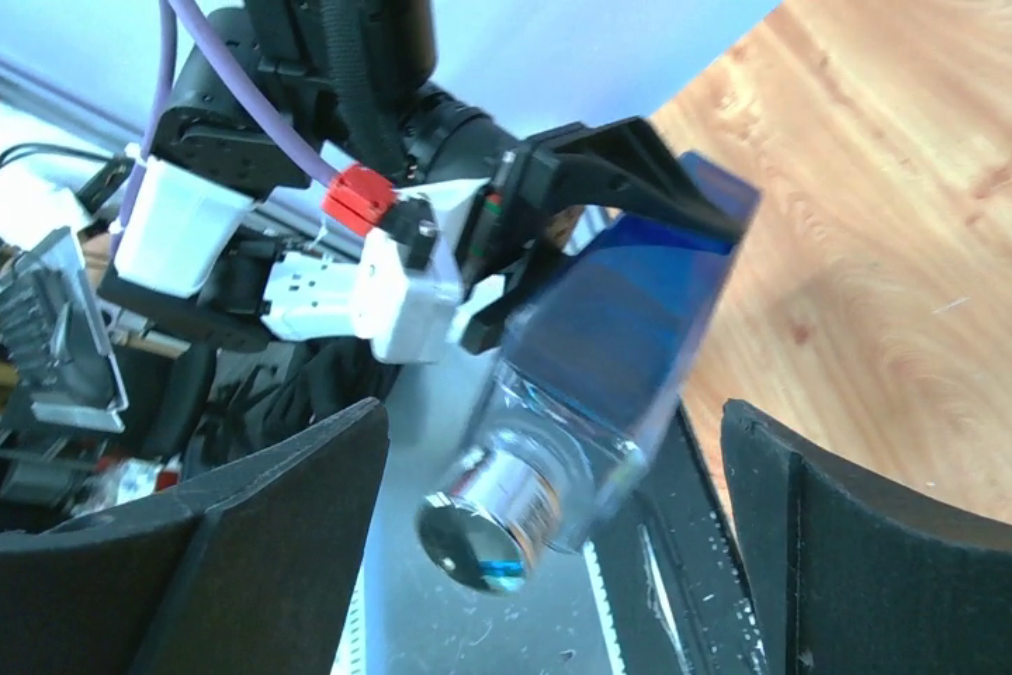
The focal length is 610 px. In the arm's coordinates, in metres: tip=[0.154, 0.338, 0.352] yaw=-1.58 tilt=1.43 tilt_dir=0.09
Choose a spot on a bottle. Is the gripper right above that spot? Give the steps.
Bottle: pixel (576, 407)
Where the gripper would land: (892, 580)
Offset right in the picture: about -0.014 m
Offset up in the picture: about 0.015 m
Picture right, in the arm's axes = (cos(yaw), sin(yaw)) = (cos(-1.58), sin(-1.58)) = (-0.009, -1.000)
Picture up, in the arm's axes = (-sin(yaw), cos(yaw)) = (1.000, -0.009)
Move = offset right * picture right + offset up * picture up = -0.014 * (-0.009, -1.000) + 0.015 * (1.000, -0.009) = (0.015, 0.014) m
New position = tip + move = (0.154, 0.338) + (0.015, 0.014) = (0.169, 0.352) m
Distance to move = sqrt(0.015^2 + 0.014^2) = 0.021 m
Lined up (within 0.02 m)? 0.021 >= 0.02, so no
